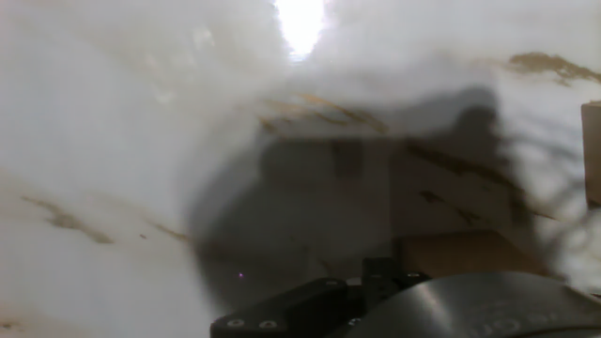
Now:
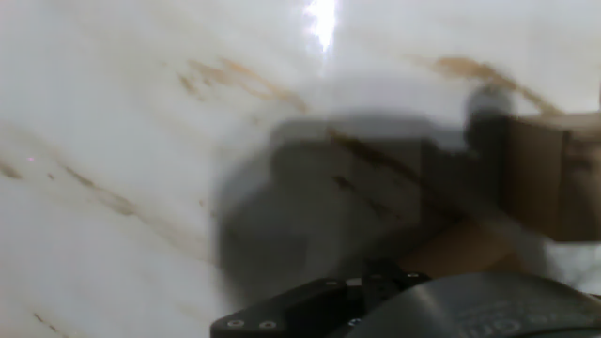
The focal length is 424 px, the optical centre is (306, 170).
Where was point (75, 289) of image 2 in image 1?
out of view
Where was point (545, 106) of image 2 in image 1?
out of view
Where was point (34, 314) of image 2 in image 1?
out of view
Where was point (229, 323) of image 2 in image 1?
on the gripper
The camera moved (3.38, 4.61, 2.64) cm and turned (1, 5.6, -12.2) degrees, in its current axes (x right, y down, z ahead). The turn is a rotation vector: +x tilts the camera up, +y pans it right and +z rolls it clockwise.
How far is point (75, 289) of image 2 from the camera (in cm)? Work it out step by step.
In image 1: out of view, so can't triangulate
Depth by eye ~ 24.2 cm
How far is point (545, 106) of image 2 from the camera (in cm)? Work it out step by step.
In image 1: out of view, so can't triangulate
Depth by eye ~ 24.1 cm
